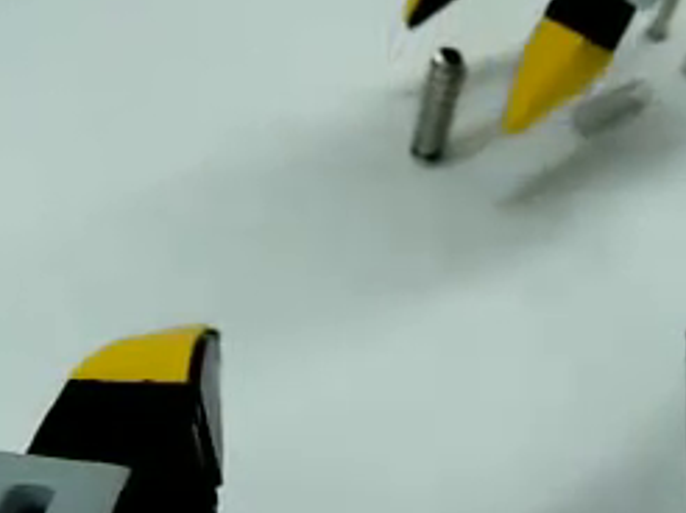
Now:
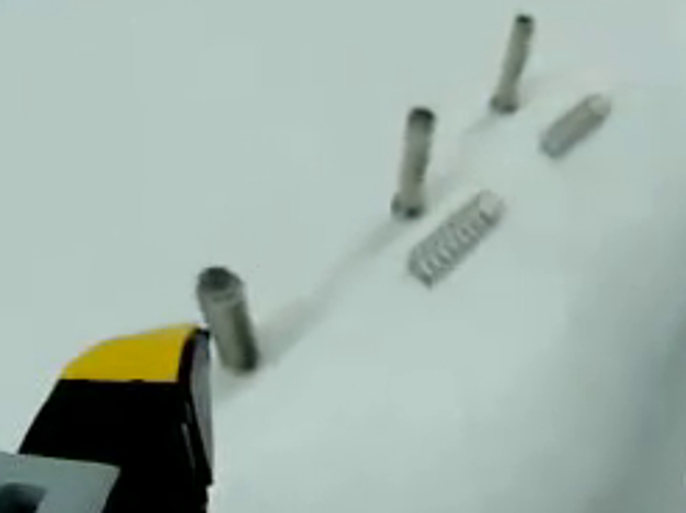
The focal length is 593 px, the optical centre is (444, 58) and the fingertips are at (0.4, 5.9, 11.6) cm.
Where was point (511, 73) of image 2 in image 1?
[671, 2]
